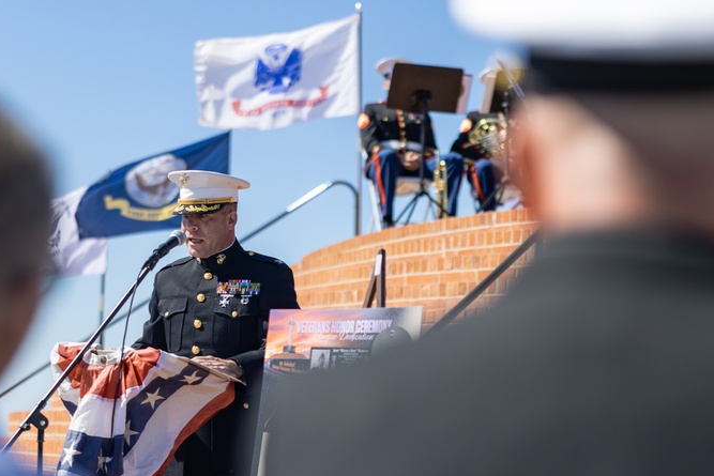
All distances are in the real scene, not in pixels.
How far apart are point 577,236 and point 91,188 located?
480 inches

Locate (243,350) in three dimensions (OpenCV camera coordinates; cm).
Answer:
(-48, 48, 468)

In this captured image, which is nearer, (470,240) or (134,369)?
(134,369)

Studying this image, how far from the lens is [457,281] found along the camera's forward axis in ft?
25.3

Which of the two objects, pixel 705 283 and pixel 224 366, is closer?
pixel 705 283

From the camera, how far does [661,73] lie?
1.01 meters

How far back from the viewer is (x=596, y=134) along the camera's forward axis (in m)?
1.01

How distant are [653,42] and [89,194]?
1220cm

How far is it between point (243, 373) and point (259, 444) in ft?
1.46

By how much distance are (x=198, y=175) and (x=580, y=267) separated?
154 inches

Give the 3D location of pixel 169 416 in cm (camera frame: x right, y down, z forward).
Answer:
(-73, 70, 430)

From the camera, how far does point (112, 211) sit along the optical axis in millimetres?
12608

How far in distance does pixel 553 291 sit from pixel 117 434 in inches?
138

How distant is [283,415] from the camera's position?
1110 mm

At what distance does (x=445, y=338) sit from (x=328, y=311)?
10.5ft

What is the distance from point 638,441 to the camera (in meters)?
0.94

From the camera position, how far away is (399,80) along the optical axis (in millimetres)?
11075

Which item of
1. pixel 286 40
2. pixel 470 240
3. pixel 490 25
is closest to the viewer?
pixel 490 25

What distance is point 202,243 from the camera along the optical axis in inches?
188

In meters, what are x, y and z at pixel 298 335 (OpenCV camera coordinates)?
(-0.23, 0.37, 4.26)

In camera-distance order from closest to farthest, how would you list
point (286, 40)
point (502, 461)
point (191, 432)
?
point (502, 461)
point (191, 432)
point (286, 40)

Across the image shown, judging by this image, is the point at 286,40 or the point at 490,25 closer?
the point at 490,25

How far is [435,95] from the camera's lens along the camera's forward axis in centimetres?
1126
